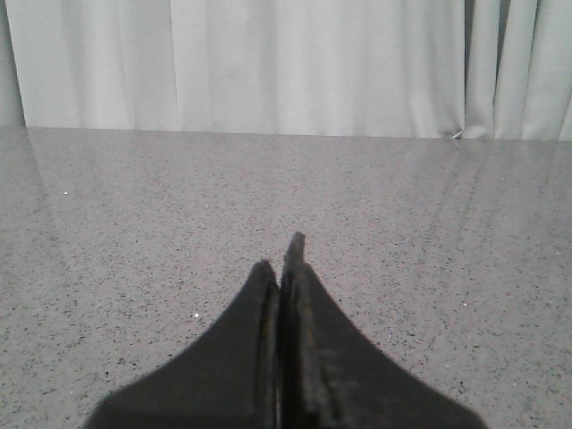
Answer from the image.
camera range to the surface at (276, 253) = 45 centimeters.
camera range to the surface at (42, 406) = 28 centimeters.
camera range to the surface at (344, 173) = 65 centimeters.
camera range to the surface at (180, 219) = 51 centimeters.
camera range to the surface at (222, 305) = 37 centimeters.
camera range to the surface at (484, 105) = 79 centimeters.
